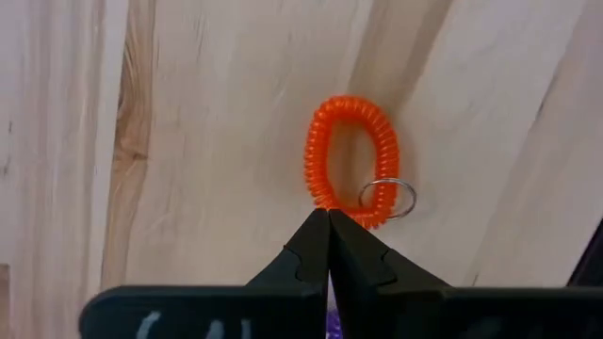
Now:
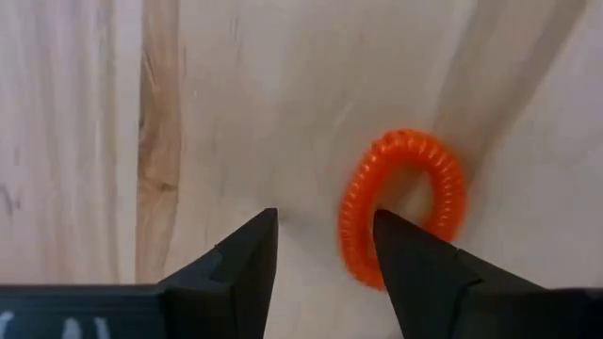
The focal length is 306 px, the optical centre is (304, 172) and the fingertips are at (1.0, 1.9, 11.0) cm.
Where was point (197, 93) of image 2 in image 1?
[167, 78]
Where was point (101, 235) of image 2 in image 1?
[77, 201]
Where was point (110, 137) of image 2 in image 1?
[93, 113]
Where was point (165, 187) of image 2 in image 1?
[137, 156]
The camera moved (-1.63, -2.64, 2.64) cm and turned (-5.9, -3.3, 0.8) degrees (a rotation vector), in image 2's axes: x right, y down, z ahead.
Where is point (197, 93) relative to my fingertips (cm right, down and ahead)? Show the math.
Same point in image 1: (167, 78)
Lens distortion: small
Corrected for the turn = (167, 78) rotated by (5.9, 3.3, -0.8) degrees = (182, 47)
Parallax in y = 47 - 93 = -46 px
Pixels from centre = 47 - 172 = -125 px
Depth = (focal length × move down - pixels from centre × move ahead) / parallax = (306 × (-2.64) - (-125) × 2.64) / (-46) = (-807.84 - (-330)) / (-46) = -477.84 / (-46) = 10.4 cm
Right of the camera = (x - centre x) × depth / focal length = (197 - 304) × 10.4 / 306 = -3.6 cm
Down from the camera = (y - centre y) × depth / focal length = (93 - 172) × 10.4 / 306 = -2.7 cm
Offset = (right, down, depth) - fingertips = (-3.6, -2.7, 10.4) - (1.0, 1.9, 11.0) = (-4.6, -4.6, -0.6) cm
Between the fingers? no
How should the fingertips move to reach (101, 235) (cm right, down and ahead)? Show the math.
Same point in image 1: (77, 201)
Lens distortion: small
Corrected for the turn = (77, 201) rotated by (5.9, 3.3, -0.8) degrees = (104, 172)
Parallax in y = 172 - 235 = -63 px
Pixels from centre = 172 - 172 = 0 px
Depth = (focal length × move down - pixels from centre × move ahead) / parallax = (306 × (-2.64) - 0 × 2.64) / (-63) = (-807.84 - 0) / (-63) = -807.84 / (-63) = 12.8 cm
Right of the camera = (x - centre x) × depth / focal length = (101 - 304) × 12.8 / 306 = -8.5 cm
Down from the camera = (y - centre y) × depth / focal length = (235 - 172) × 12.8 / 306 = 2.6 cm
Offset = (right, down, depth) - fingertips = (-8.5, 2.6, 12.8) - (1.0, 1.9, 11.0) = (-9.5, 0.7, 1.8) cm
Between the fingers? no
